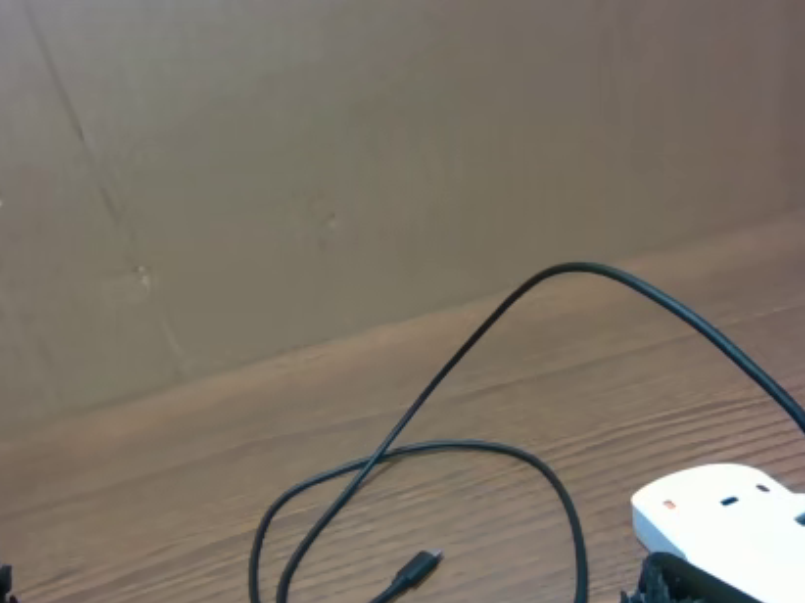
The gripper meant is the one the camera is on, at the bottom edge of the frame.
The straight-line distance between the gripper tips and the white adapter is 10.3 inches.
